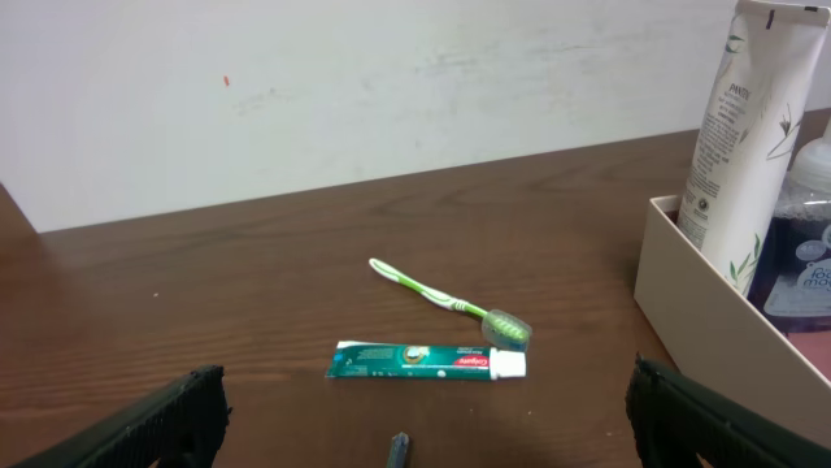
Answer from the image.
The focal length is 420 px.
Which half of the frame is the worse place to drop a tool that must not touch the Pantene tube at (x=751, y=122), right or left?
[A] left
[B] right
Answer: [B]
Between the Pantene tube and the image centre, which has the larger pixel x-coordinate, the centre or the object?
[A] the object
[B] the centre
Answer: [A]
